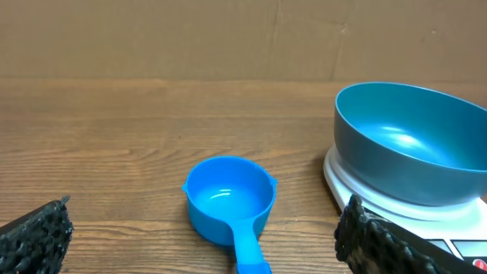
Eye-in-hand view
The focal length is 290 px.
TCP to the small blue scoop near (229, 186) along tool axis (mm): 181
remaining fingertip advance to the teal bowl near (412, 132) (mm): 242
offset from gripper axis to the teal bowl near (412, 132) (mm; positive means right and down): 257, 103
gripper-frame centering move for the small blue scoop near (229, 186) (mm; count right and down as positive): 22, 138
